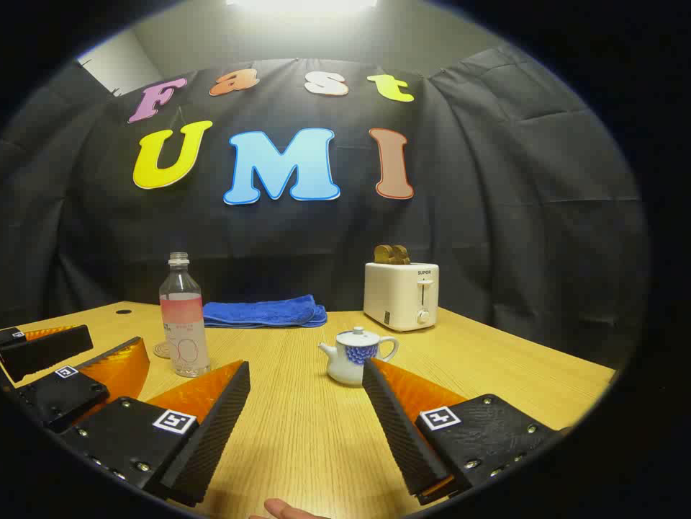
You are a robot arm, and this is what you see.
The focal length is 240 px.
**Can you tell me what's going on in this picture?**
A gripper with black and orange jaws faces a wooden table holding a bottle, a folded blue cloth, a teapot and a toaster, with colourful letters on a black curtain behind.

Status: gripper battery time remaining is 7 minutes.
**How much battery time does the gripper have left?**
7 minutes

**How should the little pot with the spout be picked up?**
Grip it gently by its handle and keep it upright so the lid doesn't fall off.

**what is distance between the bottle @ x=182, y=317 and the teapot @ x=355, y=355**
Approximately 22.6 cm.

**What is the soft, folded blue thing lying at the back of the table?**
A blue cloth or towel

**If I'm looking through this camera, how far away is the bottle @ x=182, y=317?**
The bottle @ x=182, y=317 sits about 22.4 cm away.

